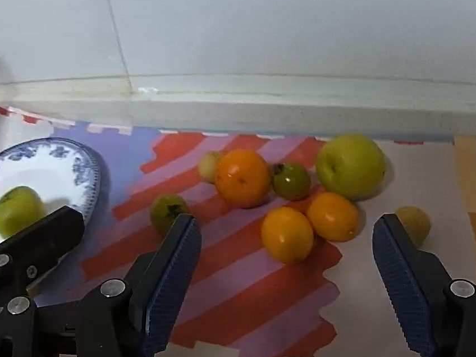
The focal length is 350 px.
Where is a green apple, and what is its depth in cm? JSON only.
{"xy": [352, 165], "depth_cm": 22.8}
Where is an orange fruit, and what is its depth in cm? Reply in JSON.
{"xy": [242, 177], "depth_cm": 23.4}
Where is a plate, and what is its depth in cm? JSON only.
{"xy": [62, 170], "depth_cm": 28.5}
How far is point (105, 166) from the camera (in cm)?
29.4
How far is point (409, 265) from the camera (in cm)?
8.6
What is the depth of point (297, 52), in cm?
27.8
